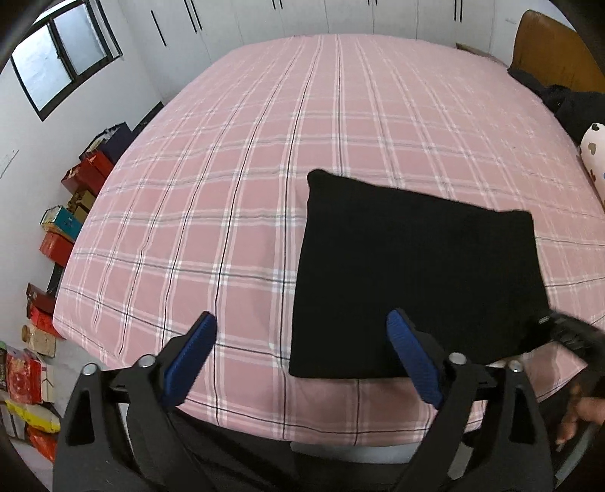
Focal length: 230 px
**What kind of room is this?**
A bedroom

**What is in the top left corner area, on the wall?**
A dark-framed window

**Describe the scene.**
A wide-angle view shows a bed covered in pink plaid fabric, with a piece of black cloth lying flat on it. Two dark gripper fingers with blue pads reach in from the bottom. White cabinets line the far wall, and assorted boxes and packages are piled on the left below a window.

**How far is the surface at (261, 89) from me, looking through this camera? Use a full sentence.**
Relative to the camera, the surface at (261, 89) sits at a depth of 58.3 cm.

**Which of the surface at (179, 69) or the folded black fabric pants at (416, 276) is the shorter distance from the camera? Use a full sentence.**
Looking at the surface at (179, 69) and the folded black fabric pants at (416, 276), the camera sits closer to the folded black fabric pants at (416, 276).

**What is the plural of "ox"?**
Oxen

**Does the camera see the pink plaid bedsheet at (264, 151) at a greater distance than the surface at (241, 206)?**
Yep.

